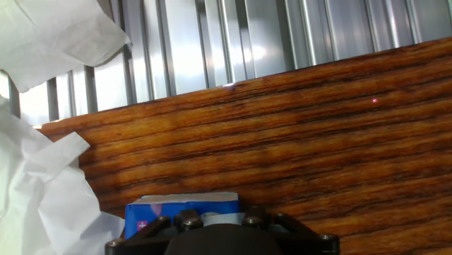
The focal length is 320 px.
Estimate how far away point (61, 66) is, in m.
0.312
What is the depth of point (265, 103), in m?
0.306
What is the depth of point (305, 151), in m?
0.299
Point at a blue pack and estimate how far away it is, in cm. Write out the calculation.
Location: (152, 206)
Edge pixels: (125, 220), (236, 193)
Apparent span = √((236 - 125)² + (220 - 193)²) = 114 px
Actual span ≈ 9.7 cm
Distance from the camera = focal length · actual span / apparent span = 320 · 9.7 / 114 = 27.2 cm
